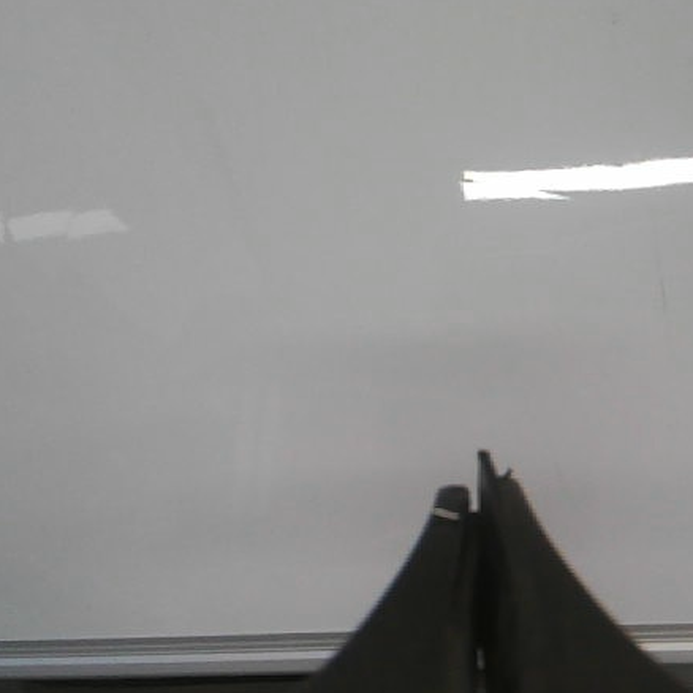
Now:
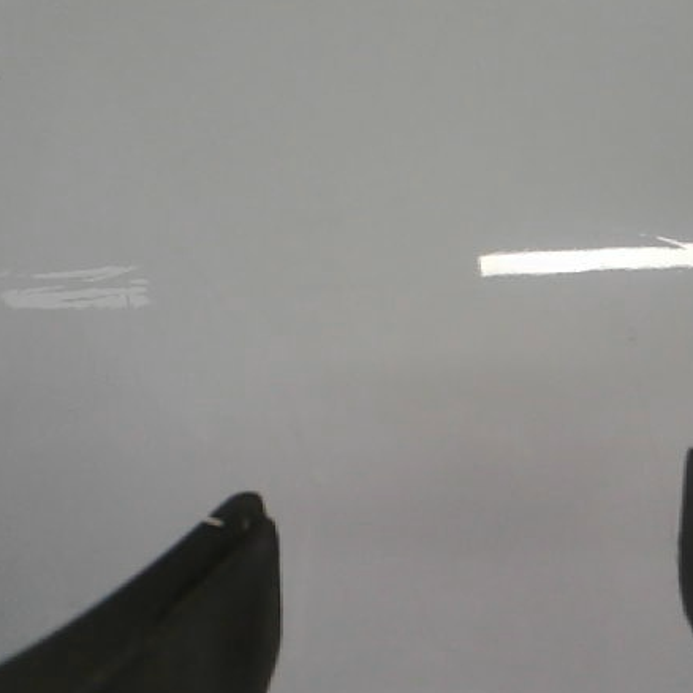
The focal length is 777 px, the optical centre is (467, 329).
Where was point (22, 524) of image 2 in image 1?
out of view
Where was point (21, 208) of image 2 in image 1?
out of view
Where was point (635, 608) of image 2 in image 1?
[612, 343]
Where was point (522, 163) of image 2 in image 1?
out of view
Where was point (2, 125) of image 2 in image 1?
out of view
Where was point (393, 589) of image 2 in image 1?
[336, 331]
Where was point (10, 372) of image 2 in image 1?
out of view
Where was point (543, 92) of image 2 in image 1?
out of view
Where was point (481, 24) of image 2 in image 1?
out of view
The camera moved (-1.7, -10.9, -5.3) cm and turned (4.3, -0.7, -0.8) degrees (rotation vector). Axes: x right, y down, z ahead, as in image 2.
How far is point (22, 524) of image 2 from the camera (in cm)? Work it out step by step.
In image 1: out of view, so can't triangulate
Depth ≈ 42.5 cm
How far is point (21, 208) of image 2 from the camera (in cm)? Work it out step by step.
In image 1: out of view, so can't triangulate
Depth ≈ 41.7 cm
